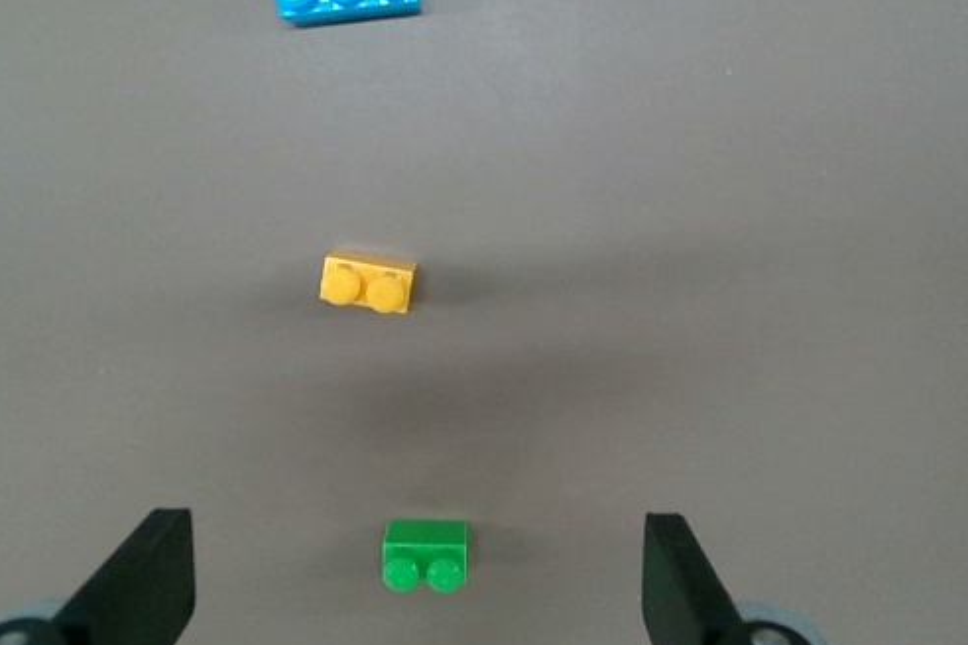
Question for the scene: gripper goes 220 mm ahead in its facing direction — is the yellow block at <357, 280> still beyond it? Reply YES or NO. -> YES
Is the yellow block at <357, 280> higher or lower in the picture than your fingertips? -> The yellow block at <357, 280> is higher in the picture.
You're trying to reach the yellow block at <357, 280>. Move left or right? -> For the yellow block at <357, 280>, it's left.
